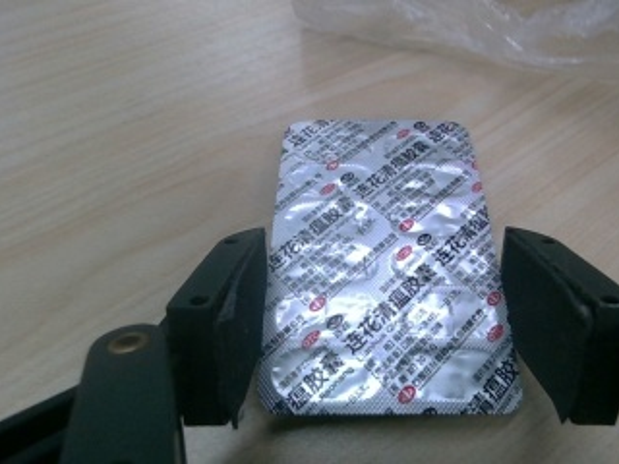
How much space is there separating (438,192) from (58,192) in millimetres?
114

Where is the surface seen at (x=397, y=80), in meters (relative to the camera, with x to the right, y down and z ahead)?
(0.033, -0.056, 0.154)

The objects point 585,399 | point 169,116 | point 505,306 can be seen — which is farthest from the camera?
point 169,116

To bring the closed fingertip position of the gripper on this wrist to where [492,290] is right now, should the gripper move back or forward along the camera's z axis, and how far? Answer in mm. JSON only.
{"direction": "back", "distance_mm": 25}

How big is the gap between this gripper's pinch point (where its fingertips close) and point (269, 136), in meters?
0.06

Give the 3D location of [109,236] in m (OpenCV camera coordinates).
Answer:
(-0.057, 0.001, 0.126)

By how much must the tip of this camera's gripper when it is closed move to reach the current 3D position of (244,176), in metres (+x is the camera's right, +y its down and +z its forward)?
(-0.039, -0.025, 0.022)

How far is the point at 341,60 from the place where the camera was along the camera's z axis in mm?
160

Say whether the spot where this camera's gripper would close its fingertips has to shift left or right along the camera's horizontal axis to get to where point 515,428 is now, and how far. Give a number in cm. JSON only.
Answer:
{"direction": "right", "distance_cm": 2.7}

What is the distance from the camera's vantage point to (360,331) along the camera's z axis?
85 millimetres

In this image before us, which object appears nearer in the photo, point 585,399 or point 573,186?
point 585,399

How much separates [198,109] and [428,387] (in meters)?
0.12

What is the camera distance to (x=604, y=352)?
6.3cm

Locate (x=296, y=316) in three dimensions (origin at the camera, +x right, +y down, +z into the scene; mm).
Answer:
(-2, 18, 88)

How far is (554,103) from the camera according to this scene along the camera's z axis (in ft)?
0.47

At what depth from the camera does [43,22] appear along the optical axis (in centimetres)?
18.0

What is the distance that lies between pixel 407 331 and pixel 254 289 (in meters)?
0.03

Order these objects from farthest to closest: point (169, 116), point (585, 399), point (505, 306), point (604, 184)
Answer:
point (169, 116) → point (604, 184) → point (505, 306) → point (585, 399)

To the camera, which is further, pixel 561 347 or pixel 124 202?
pixel 124 202

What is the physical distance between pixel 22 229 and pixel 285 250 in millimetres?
85

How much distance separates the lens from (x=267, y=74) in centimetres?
15.8

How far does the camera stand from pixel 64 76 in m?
0.16

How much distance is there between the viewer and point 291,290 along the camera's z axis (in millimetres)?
92

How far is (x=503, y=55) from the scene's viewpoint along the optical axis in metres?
0.15

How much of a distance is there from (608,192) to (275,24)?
0.14m

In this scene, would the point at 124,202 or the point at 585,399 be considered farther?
the point at 124,202

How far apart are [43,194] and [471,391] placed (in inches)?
5.24
